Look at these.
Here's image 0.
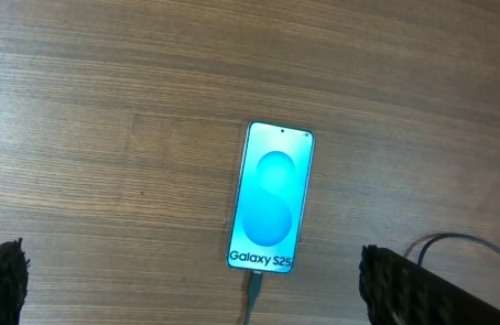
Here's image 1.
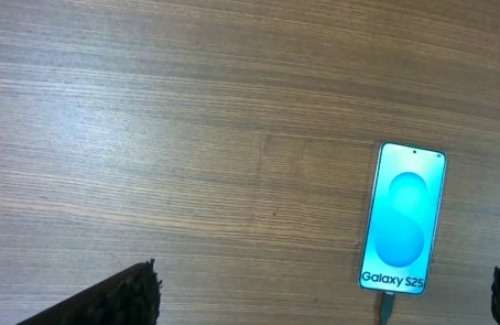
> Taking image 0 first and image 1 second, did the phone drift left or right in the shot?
Right
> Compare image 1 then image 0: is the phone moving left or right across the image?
Left
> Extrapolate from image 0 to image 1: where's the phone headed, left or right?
Right
